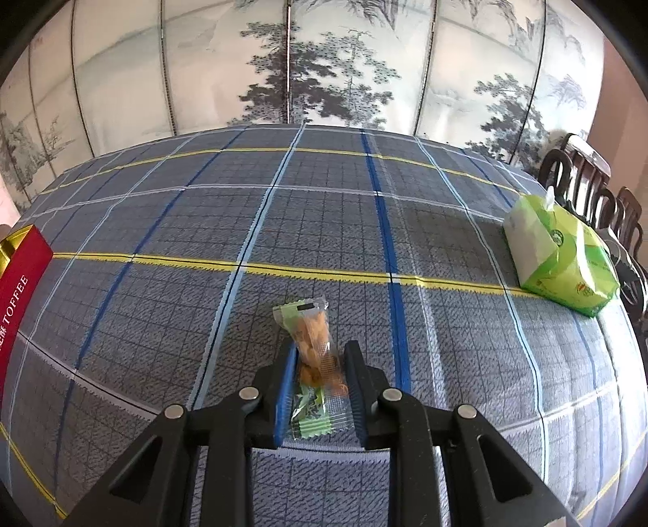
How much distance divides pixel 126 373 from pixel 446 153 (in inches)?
19.85

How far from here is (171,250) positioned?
17.3 cm

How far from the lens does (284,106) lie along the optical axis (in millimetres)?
703

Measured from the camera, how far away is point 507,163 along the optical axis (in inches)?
31.46

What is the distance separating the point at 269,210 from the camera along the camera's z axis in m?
0.207

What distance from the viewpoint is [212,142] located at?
33.4cm

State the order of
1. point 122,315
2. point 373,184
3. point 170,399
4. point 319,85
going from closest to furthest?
point 170,399 → point 122,315 → point 373,184 → point 319,85

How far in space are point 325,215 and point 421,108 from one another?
0.876m

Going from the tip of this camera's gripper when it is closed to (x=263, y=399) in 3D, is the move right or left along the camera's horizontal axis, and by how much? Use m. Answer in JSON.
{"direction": "left", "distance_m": 0.020}

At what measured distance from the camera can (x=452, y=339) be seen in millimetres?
134

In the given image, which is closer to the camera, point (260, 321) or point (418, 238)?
point (260, 321)

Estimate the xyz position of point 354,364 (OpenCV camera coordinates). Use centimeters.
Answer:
(1.4, 3.4, 9.7)

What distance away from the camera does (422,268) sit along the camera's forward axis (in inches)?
6.74

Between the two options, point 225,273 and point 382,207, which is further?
point 382,207

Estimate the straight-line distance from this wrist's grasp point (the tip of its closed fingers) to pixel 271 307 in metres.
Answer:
0.040

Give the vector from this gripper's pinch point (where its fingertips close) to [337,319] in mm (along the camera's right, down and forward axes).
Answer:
(10, -14, 13)

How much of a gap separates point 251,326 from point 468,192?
294 millimetres

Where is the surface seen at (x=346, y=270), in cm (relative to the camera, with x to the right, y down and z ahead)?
(1.8, -0.6, 16.6)

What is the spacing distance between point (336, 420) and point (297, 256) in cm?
11.1

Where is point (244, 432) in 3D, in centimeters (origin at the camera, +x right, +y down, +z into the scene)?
(-2.2, 4.5, 6.1)

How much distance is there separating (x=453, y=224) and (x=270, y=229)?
17.0 cm

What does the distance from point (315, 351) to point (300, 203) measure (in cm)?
14.4

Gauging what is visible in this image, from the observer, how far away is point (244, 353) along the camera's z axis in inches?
4.96

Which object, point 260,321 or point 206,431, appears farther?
point 260,321

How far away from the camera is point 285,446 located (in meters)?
0.096

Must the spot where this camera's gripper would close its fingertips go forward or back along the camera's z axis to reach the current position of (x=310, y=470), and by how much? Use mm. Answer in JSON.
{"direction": "back", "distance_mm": 40}

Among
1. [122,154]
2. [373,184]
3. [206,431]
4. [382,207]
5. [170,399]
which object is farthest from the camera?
[122,154]
